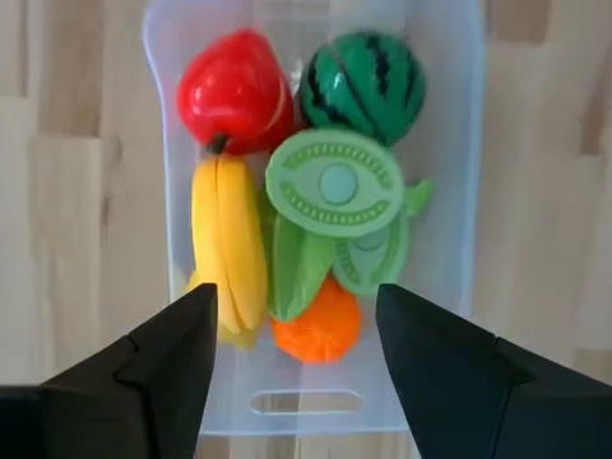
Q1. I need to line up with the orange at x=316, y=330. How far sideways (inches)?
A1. Estimate: 0.6 in to the right.

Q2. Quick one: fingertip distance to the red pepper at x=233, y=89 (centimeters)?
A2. 12.7 cm away.

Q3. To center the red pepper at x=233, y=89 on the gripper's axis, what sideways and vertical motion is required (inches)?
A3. The in-plane displacement from the gripper axis to the red pepper at x=233, y=89 amounts to 1.1 in to the left and 2.1 in up.

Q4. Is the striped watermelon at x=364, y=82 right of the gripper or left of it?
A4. Going by the photo, right.

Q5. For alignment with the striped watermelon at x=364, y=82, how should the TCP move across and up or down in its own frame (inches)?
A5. Go 1.3 in to the right and 2.2 in up.

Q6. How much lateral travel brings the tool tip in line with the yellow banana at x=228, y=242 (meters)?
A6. Estimate: 0.029 m to the left.

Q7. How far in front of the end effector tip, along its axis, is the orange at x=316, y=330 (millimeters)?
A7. 98 mm in the pointing direction.

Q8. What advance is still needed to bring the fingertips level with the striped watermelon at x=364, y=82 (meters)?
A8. 0.108 m forward.

